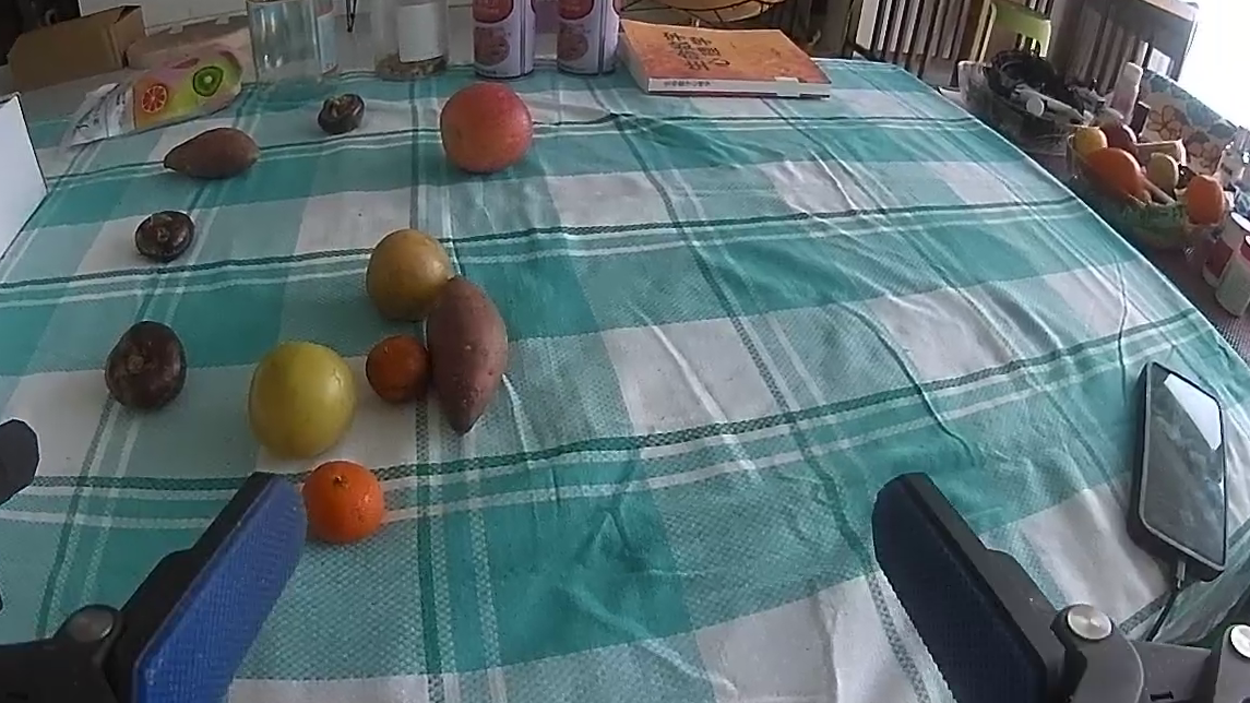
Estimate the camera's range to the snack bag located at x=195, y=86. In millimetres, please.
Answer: The depth is 571 mm.
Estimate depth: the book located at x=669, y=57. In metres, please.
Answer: 0.662 m, roughly.
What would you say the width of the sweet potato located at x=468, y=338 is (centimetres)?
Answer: That'd be about 3.6 cm.
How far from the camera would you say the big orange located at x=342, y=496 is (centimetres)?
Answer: Roughly 24.2 cm from the viewpoint.
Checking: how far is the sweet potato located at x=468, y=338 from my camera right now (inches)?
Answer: It's about 12.1 in away.
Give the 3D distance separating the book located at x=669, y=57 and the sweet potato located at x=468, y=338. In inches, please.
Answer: I'd say 18.2 in.
